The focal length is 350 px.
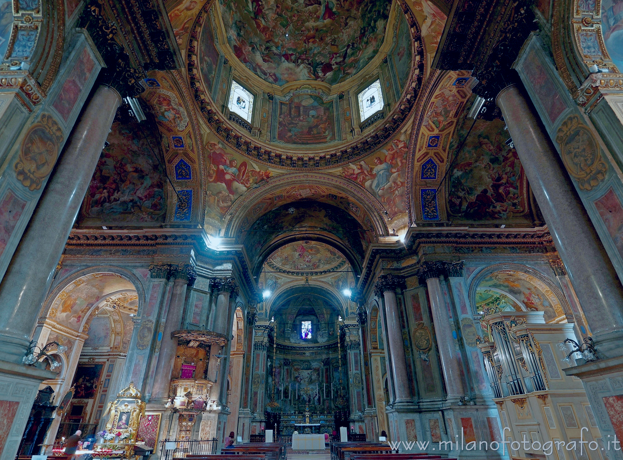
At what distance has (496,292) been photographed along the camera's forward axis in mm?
16234

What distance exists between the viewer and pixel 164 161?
14.6 metres

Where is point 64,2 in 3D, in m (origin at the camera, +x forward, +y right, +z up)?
(5.97, -4.26, 3.92)

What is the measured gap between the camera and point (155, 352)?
12.4 metres

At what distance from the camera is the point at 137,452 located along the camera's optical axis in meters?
9.58

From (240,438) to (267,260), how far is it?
14.2 meters

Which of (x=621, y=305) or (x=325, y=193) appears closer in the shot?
(x=621, y=305)

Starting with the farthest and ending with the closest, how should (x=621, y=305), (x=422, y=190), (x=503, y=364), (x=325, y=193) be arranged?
(x=325, y=193), (x=422, y=190), (x=503, y=364), (x=621, y=305)

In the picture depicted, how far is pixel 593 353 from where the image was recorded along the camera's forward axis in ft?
15.8

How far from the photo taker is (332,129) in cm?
1855

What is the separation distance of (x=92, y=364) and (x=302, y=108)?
64.7ft

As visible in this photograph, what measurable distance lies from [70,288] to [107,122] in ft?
34.0

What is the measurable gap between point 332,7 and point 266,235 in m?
12.9

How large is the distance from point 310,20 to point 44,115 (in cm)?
1587

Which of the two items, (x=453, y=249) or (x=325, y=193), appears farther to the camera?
(x=325, y=193)

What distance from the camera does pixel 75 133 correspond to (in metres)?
6.27

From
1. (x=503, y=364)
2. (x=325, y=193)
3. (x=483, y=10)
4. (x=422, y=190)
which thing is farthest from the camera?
(x=325, y=193)

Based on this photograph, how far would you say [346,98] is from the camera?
61.9 feet

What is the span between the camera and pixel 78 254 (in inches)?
555

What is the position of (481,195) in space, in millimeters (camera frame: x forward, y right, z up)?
(15219, 7489, 1501)

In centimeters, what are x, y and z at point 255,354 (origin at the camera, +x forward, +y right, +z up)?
(2797, -451, -1009)

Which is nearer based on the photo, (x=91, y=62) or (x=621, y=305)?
(x=621, y=305)

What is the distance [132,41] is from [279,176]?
1068 centimetres
